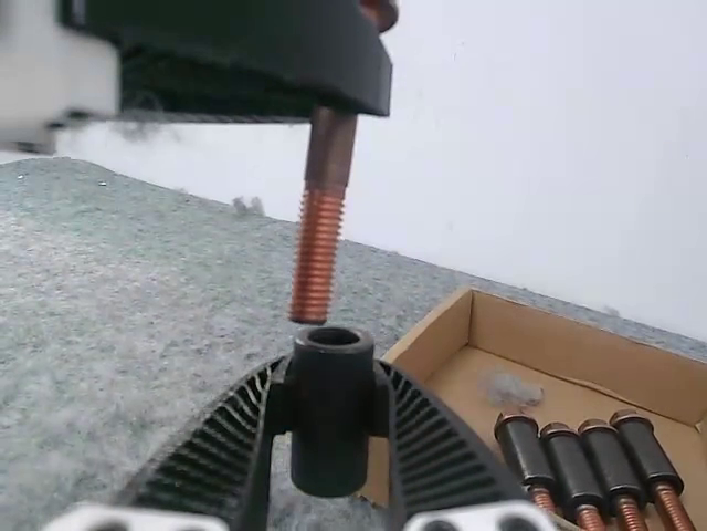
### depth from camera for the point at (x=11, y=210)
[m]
0.461m

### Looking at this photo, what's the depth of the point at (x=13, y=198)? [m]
0.492m

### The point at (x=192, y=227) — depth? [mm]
479mm

